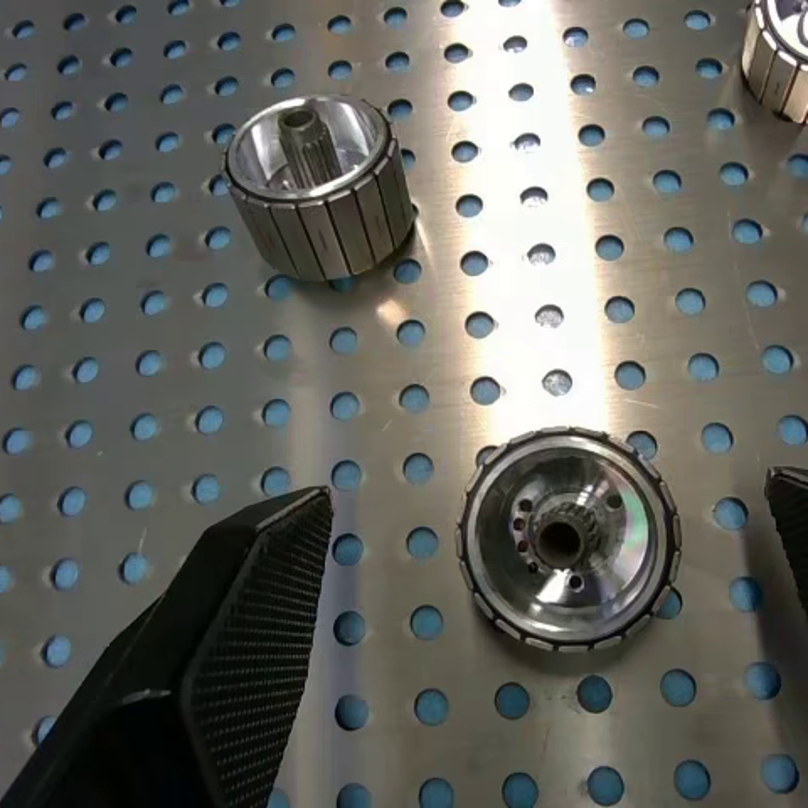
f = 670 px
How far from the camera would you say the metal roller seen at 312,167 is? [metres]
Around 0.134 m.

Would you mind estimating how wide the metal roller seen at 312,167 is? [metres]
Around 0.034 m.

